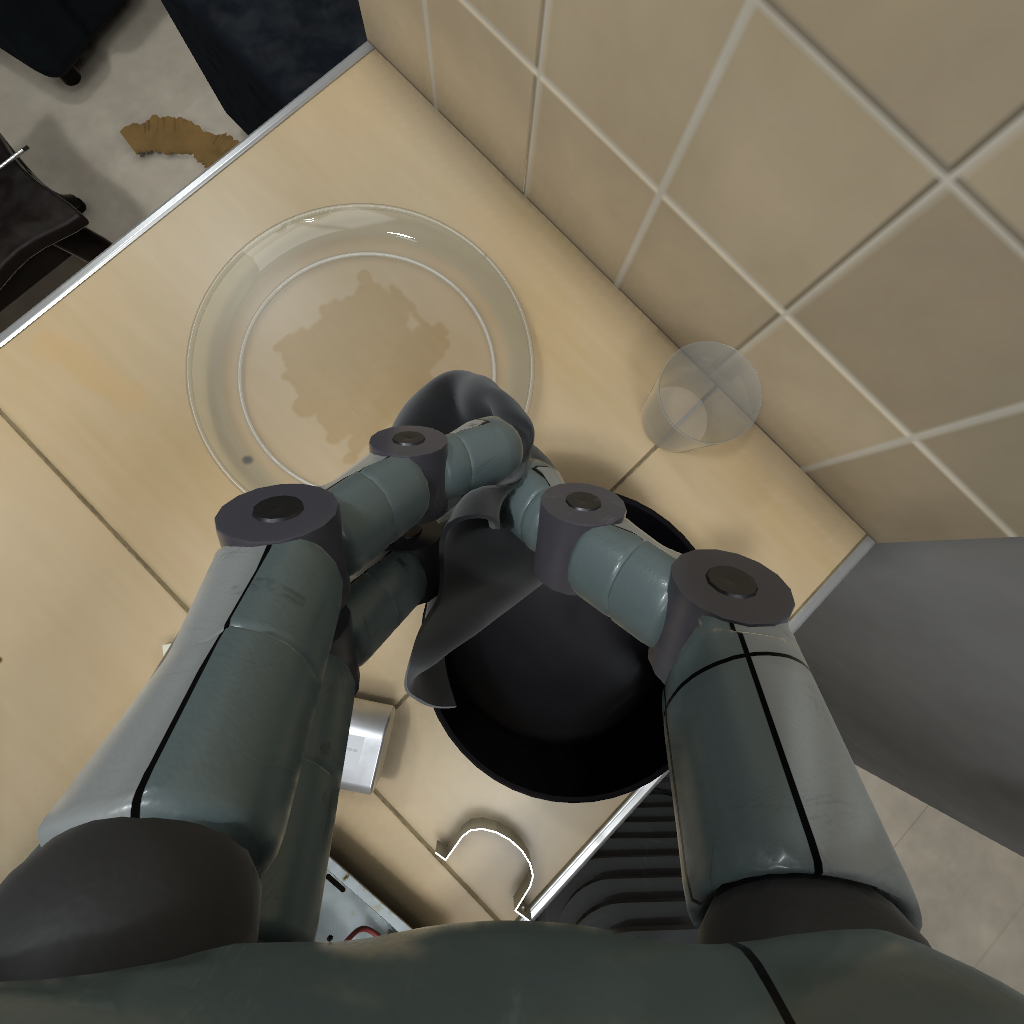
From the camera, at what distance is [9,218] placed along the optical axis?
82.0 cm

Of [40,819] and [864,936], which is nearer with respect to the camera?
[864,936]

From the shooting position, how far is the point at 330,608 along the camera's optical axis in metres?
0.07

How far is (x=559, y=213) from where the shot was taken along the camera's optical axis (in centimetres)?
37.1

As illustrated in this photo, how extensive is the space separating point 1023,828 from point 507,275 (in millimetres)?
821

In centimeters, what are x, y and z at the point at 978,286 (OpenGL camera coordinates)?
(18.9, 9.1, -20.1)

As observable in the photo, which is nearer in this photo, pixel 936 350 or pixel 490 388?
pixel 490 388

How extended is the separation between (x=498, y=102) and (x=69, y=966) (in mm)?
428

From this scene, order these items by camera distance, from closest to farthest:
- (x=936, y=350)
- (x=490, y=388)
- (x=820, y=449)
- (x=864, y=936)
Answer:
(x=864, y=936)
(x=490, y=388)
(x=936, y=350)
(x=820, y=449)

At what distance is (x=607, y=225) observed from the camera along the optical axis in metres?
0.34

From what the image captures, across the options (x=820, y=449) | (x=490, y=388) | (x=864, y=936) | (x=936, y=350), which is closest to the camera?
(x=864, y=936)

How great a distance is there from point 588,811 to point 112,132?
1902 mm

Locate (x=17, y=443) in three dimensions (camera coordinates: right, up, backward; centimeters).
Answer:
(-34.8, 4.8, -35.0)

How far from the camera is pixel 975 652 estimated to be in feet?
1.29

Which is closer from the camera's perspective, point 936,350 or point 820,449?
point 936,350

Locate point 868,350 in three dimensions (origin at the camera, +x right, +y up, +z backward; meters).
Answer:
(0.187, 0.085, -0.261)

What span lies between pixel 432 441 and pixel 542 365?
0.959 ft

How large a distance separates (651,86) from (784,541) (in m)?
0.30

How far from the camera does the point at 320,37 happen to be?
914 mm

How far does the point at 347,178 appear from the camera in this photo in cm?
38.2

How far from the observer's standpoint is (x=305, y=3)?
0.92 meters

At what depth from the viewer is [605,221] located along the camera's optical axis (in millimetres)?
340

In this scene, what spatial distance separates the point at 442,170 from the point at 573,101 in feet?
0.45
